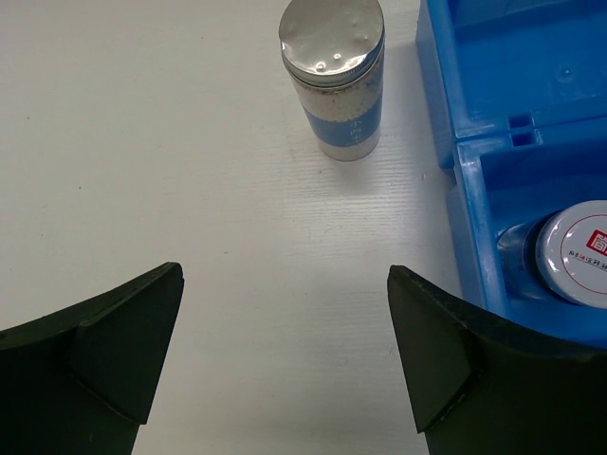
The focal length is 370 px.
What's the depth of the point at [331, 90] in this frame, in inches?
The point at [331, 90] sits about 8.3 inches away.
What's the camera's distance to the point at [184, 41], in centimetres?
The depth is 39.0 centimetres.
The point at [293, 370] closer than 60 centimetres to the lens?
Yes.
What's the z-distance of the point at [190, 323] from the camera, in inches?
I'd estimate 13.9 inches.
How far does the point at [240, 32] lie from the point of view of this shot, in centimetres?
Estimated at 37.8 centimetres.
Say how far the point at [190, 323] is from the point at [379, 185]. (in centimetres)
My estimate is 21.9 centimetres.
